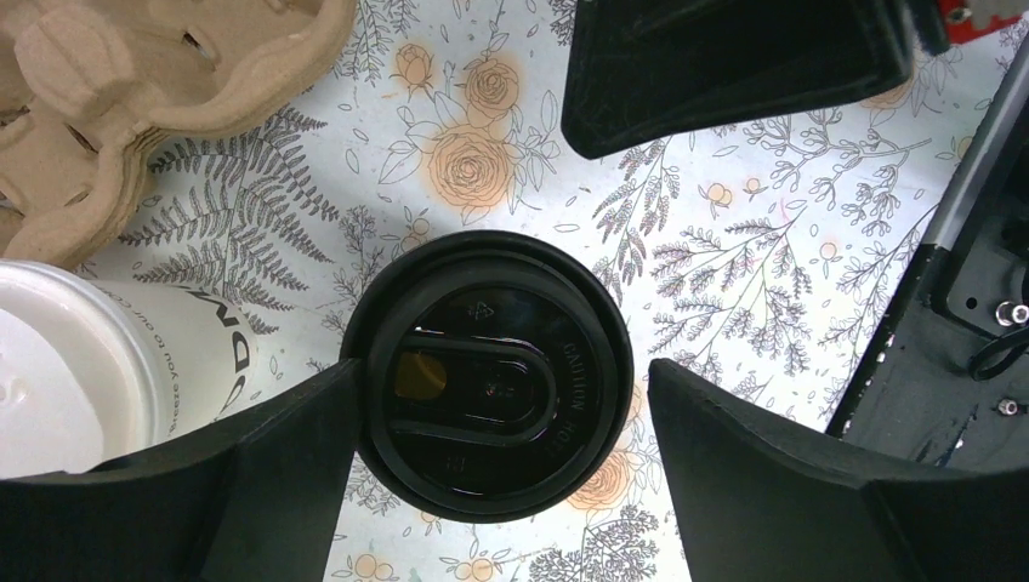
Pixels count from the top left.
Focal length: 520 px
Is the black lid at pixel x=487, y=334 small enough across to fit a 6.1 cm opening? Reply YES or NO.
NO
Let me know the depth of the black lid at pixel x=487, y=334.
14.3 cm
